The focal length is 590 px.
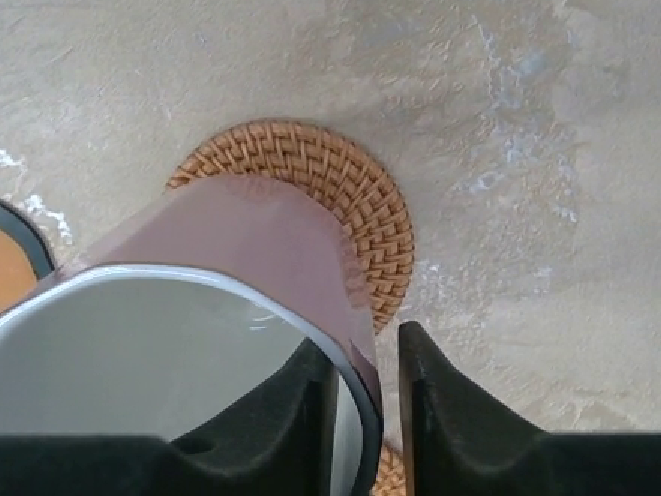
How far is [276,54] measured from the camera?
8.01 inches

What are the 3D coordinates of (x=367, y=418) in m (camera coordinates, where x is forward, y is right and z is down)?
(0.116, 0.008, 0.034)

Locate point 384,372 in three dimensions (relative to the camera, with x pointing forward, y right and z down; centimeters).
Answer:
(24.3, 2.3, 5.2)

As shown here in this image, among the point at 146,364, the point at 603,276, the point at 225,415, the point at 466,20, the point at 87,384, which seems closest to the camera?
the point at 225,415

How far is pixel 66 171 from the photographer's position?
0.221 m

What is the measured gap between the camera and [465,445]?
0.070 meters

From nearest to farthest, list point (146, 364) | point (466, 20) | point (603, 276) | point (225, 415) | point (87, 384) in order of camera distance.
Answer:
point (225, 415), point (87, 384), point (146, 364), point (466, 20), point (603, 276)

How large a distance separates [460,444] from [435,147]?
15.4 centimetres

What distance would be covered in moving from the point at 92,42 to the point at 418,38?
0.110 m

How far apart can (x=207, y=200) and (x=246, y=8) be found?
6.9 cm

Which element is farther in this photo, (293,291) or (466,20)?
(466,20)

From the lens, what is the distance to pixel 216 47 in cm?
20.4

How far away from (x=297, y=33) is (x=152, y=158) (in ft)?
0.224

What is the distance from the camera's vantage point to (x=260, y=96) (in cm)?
20.8

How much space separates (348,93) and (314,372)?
0.412ft

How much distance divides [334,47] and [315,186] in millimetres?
48

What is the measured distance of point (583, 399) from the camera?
24.4 cm

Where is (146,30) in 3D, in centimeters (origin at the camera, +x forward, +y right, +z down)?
(20.3, -6.1, -7.2)

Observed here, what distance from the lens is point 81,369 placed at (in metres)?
0.145

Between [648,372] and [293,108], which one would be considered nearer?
[293,108]

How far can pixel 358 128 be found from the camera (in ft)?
0.690

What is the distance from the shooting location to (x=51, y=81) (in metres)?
0.211
